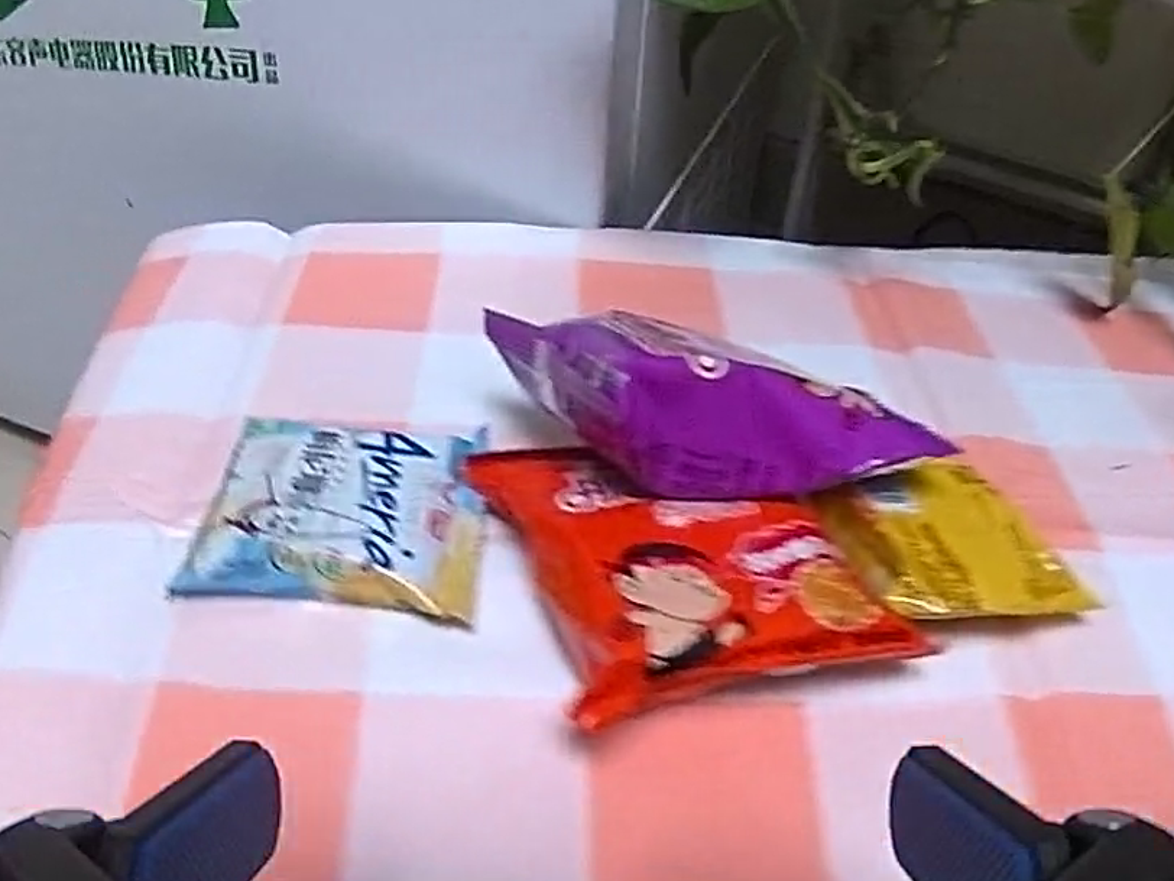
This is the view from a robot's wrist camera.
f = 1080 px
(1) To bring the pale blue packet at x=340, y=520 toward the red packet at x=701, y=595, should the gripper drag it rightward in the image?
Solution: Yes.
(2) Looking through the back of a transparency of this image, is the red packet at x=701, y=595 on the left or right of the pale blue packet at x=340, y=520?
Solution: Left.
